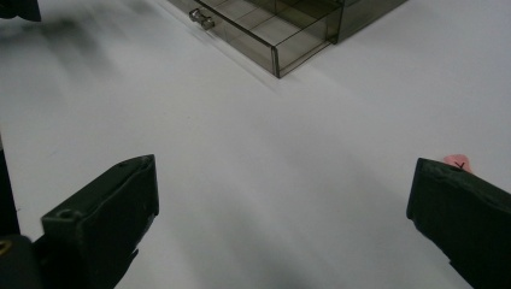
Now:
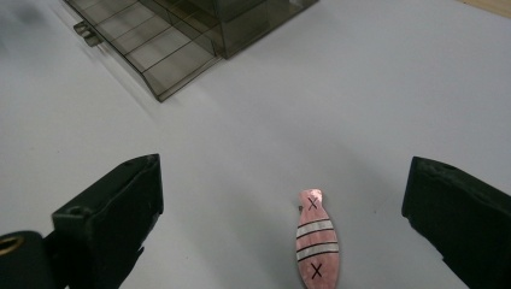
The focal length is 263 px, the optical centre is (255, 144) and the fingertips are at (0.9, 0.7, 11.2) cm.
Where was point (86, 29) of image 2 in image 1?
[199, 15]
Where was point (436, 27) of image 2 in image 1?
out of view
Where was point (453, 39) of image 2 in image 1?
out of view
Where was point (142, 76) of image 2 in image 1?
[275, 49]
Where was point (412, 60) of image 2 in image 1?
out of view
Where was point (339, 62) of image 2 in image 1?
[447, 49]
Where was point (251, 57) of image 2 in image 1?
[358, 43]
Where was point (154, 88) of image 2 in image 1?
[278, 63]
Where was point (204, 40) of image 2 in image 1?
[318, 25]
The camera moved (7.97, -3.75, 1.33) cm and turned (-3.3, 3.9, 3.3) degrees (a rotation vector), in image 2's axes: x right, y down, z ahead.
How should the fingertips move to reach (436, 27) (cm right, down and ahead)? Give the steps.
Match in image 1: out of view, so can't triangulate
Estimated depth ~ 24.3 cm
Right of the camera ~ 17.0 cm
Down from the camera ~ -11.0 cm
From the fingertips = (right, down, depth) - fingertips = (17.0, -11.0, 24.3) - (0.9, 0.7, 11.2) = (16.1, -11.7, 13.1) cm
Between the fingers? no
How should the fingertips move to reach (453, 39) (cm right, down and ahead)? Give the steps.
Match in image 1: out of view, so can't triangulate
Estimated depth ~ 23.2 cm
Right of the camera ~ 17.7 cm
Down from the camera ~ -9.4 cm
From the fingertips = (right, down, depth) - fingertips = (17.7, -9.4, 23.2) - (0.9, 0.7, 11.2) = (16.8, -10.1, 12.0) cm
Between the fingers? no
